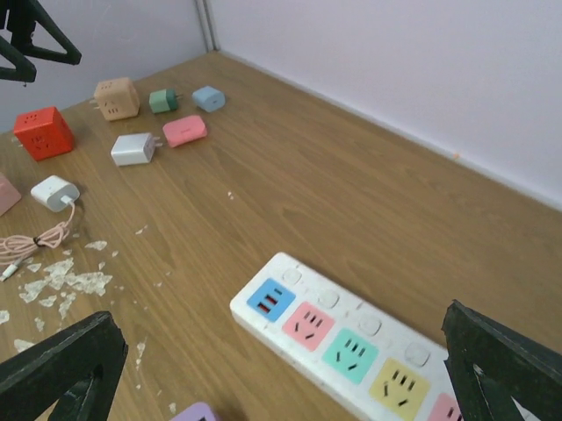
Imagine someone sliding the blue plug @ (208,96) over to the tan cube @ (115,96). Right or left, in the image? left
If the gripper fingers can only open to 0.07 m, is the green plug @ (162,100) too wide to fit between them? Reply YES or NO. NO
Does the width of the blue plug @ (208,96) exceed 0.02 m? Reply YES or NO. YES
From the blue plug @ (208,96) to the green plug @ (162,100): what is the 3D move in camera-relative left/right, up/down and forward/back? left by 0.086 m, down by 0.001 m and forward by 0.014 m
